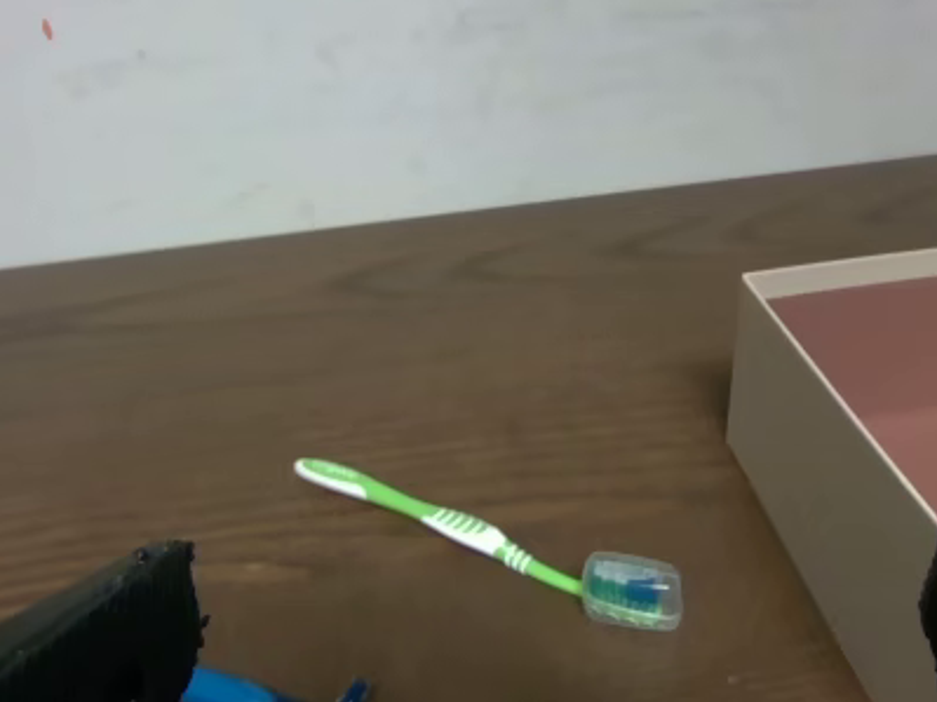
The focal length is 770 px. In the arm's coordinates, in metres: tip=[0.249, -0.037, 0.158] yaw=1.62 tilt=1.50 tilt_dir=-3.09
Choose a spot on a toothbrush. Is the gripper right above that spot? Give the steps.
Toothbrush: pixel (625, 588)
Going straight down, the gripper lands: below the picture
Error right in the picture ≈ 0.026 m
Error up in the picture ≈ 0.123 m
Picture right, in the arm's axes = (cos(yaw), sin(yaw)) = (cos(1.62), sin(1.62)) = (-0.049, 0.999)
Picture up, in the arm's axes = (-sin(yaw), cos(yaw)) = (-0.999, -0.049)
Move = error right · picture right + error up · picture up = 0.026 · (-0.049, 0.999) + 0.123 · (-0.999, -0.049) = (-0.124, 0.020) m
New position = tip + move = (0.249, -0.037) + (-0.124, 0.020) = (0.125, -0.017) m
Length of the move = √((-0.124)² + 0.020²) = 0.126 m
Lined up (within 0.02 m)? 0.126 ≥ 0.02, so no
